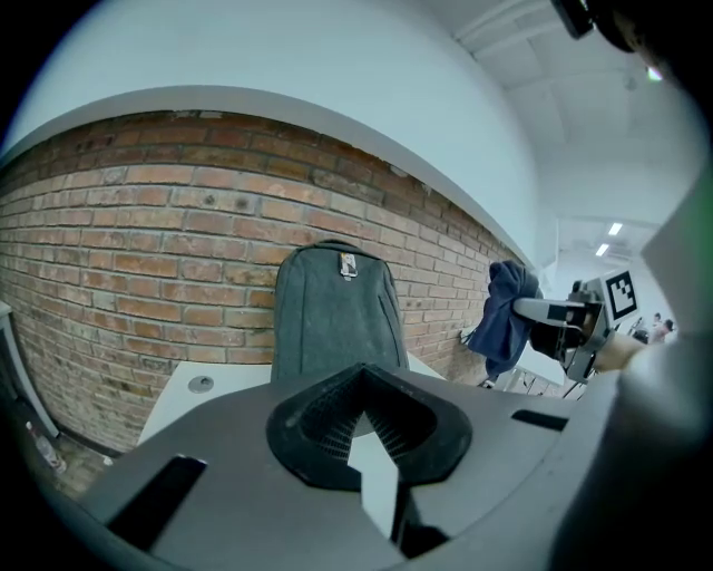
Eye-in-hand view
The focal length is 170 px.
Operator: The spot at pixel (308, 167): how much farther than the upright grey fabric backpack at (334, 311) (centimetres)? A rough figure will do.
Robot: 8
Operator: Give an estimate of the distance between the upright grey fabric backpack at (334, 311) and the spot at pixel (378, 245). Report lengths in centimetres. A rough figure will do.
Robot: 31
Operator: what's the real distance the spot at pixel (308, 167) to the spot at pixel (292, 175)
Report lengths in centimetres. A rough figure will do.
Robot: 5
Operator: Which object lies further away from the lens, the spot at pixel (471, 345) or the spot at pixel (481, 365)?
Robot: spot at pixel (481, 365)
